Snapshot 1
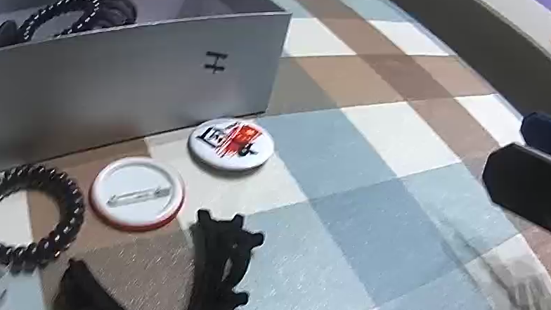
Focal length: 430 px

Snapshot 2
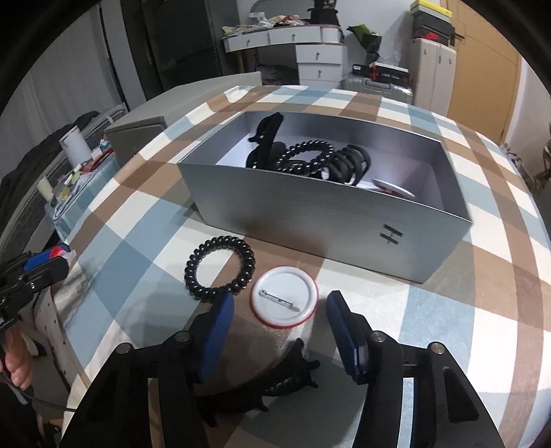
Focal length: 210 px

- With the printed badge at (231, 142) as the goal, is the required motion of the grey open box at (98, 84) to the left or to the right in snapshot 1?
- right
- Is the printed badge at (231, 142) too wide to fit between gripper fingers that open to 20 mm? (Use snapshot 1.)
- yep
